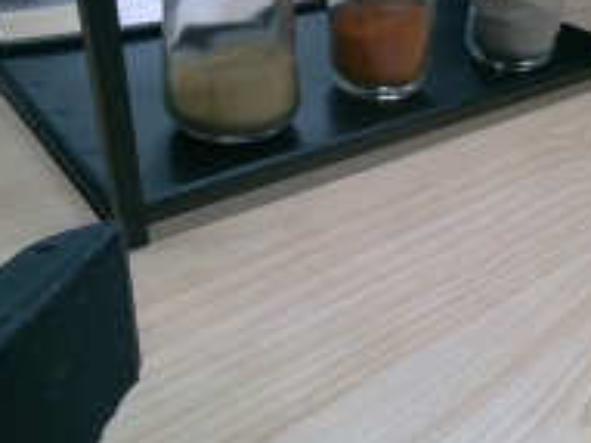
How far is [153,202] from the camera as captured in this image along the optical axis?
31.3 centimetres

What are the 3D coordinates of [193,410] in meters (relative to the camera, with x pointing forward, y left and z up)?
(0.236, 0.034, -0.064)

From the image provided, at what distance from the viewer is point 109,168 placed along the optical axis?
0.287m

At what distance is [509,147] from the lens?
40.3cm

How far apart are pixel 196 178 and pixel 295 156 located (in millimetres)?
52

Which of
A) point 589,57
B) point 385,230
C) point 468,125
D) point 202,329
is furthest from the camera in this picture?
point 589,57

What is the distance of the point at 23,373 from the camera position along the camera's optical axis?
7.3cm

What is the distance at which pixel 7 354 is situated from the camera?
0.231 feet

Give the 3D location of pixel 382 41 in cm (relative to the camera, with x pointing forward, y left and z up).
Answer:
(39.2, -5.2, 10.6)

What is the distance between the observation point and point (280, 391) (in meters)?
0.243

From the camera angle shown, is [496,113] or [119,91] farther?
[496,113]

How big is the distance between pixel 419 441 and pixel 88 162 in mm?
211

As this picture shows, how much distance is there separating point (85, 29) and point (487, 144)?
0.249m

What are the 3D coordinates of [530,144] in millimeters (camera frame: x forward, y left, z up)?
(410, -149, 49)

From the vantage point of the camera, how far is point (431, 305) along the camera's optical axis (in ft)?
0.929

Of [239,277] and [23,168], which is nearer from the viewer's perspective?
[239,277]

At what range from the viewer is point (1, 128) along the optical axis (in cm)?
39.5

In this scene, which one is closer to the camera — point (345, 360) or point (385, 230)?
point (345, 360)

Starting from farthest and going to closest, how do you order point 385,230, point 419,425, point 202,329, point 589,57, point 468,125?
point 589,57
point 468,125
point 385,230
point 202,329
point 419,425

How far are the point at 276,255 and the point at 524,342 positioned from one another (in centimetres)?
11.4

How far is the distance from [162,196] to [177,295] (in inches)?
2.11

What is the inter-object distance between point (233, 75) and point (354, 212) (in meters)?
0.090

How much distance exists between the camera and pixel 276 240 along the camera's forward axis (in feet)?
1.042
